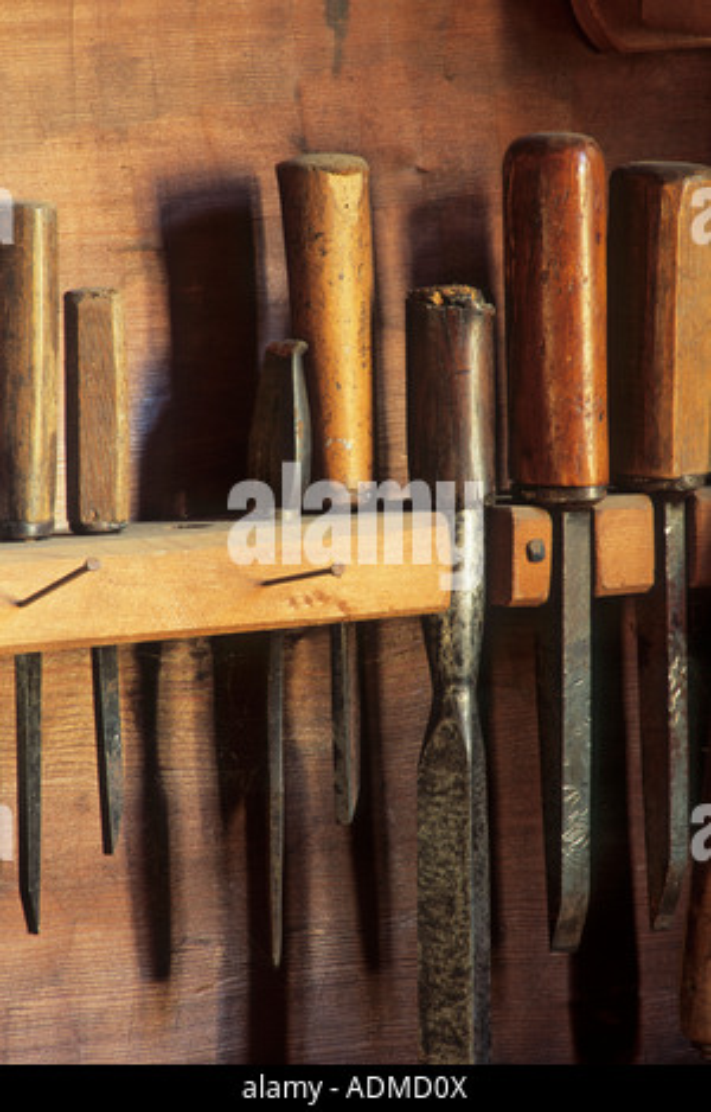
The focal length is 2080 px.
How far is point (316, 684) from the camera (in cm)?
83.3
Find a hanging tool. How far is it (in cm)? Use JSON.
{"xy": [562, 461], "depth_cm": 76.6}
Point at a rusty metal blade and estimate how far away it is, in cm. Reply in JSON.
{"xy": [456, 840], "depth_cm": 76.3}
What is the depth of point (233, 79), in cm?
79.8
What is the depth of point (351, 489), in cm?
76.6
